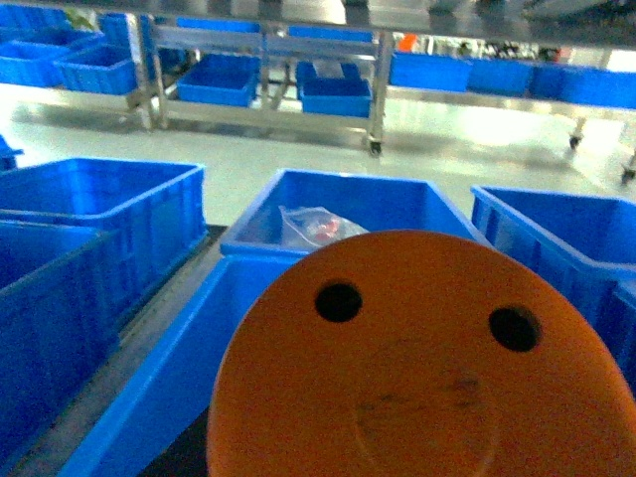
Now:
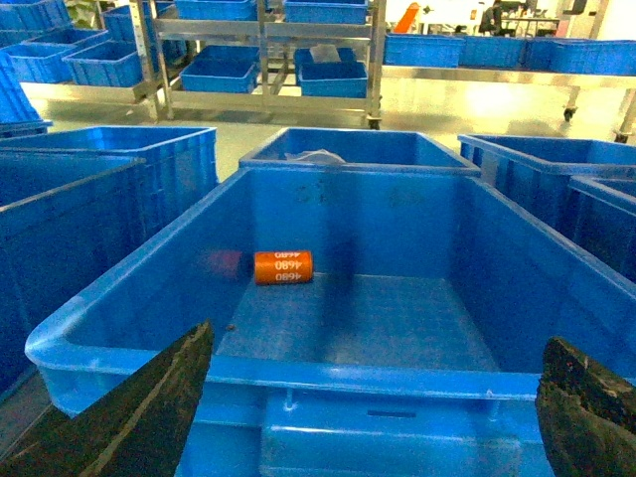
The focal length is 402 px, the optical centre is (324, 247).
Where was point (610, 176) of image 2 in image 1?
out of view
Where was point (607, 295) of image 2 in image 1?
out of view
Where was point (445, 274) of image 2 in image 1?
hidden
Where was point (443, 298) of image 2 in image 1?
hidden
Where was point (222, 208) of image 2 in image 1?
[188, 342]
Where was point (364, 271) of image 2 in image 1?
hidden
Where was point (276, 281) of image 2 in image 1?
hidden
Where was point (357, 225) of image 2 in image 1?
hidden
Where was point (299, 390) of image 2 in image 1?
out of view
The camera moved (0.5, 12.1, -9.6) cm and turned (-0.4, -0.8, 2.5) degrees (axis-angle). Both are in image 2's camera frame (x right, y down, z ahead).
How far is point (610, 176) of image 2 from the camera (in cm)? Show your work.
Same point in image 1: out of view, so can't triangulate
Estimated depth ≈ 56.4 cm
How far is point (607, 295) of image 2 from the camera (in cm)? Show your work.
Same point in image 1: out of view, so can't triangulate
Estimated depth ≈ 25.0 cm
